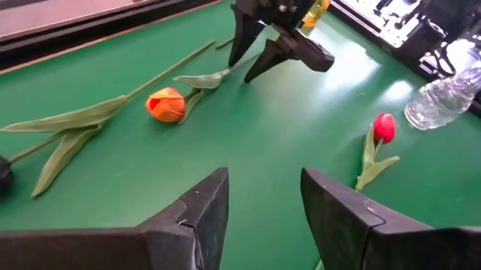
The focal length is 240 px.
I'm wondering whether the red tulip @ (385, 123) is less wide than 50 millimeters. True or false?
True.
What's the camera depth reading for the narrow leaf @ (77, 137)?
218 millimeters.
